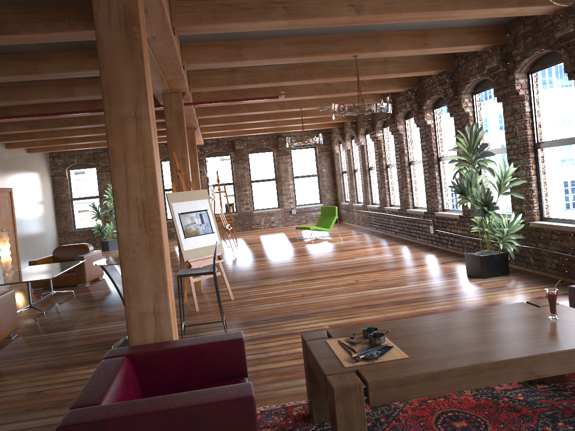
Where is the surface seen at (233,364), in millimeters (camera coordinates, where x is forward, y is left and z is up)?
(3111, 335, -1076)

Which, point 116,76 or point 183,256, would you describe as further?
point 183,256

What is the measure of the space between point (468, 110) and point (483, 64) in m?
0.93

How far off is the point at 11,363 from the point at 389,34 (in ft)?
19.1

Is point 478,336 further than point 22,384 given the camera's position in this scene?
No

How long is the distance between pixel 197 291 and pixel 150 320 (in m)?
4.46

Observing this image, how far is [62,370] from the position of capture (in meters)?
4.67

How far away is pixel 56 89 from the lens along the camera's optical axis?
7339mm

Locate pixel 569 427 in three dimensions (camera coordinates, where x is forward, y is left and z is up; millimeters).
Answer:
(2778, -1573, -1315)

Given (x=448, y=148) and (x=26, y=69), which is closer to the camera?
(x=26, y=69)

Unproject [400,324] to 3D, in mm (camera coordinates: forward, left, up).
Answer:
(3239, -733, -857)

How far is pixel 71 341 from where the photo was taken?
18.4 feet

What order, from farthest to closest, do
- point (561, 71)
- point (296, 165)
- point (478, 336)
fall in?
1. point (296, 165)
2. point (561, 71)
3. point (478, 336)

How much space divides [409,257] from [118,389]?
6979 mm

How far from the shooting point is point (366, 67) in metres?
8.01

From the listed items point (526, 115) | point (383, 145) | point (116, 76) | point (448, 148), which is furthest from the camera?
point (383, 145)

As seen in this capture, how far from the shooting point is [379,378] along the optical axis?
2.41 metres

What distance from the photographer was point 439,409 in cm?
314

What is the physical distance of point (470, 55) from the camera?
25.2 feet

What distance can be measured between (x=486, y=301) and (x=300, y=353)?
237 cm

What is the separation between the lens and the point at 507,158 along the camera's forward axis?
7.08 meters

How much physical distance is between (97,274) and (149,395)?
289 inches

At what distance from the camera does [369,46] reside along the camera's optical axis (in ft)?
21.3
